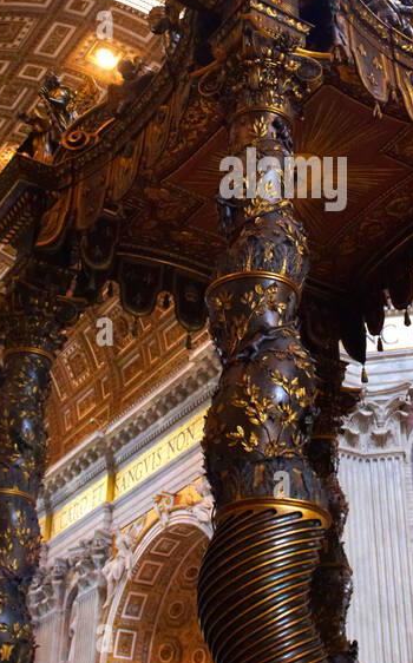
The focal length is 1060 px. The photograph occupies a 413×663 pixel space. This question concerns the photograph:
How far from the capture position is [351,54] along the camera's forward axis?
18.1 feet

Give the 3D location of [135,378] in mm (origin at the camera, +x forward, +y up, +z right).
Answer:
(19806, -829, -1292)

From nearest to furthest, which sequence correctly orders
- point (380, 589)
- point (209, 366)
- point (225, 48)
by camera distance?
point (225, 48) → point (380, 589) → point (209, 366)

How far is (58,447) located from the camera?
72.8 feet

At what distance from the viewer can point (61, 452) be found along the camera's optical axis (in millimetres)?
22050

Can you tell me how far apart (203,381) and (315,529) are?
1255cm

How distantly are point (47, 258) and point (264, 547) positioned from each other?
11.8 feet

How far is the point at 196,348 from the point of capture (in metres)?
17.0

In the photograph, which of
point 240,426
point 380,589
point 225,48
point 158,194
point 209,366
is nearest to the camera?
point 240,426

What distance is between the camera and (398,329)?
14615mm

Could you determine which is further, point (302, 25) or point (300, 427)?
point (302, 25)

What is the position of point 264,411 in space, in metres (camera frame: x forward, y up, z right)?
(4.39, -0.32, 0.24)

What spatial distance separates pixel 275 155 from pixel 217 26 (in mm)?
1070

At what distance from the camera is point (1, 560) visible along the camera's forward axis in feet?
20.8

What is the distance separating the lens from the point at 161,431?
18.2m

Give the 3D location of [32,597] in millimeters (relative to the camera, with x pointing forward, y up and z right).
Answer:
(21076, -5017, -3277)

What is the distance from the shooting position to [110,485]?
19762mm

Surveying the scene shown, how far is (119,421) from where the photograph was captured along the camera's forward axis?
19.4m

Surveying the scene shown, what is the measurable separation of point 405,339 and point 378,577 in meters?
3.30

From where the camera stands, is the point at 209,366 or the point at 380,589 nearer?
the point at 380,589

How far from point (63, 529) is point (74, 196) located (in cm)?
1508

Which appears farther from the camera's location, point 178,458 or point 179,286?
point 178,458

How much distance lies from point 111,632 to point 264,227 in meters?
14.3
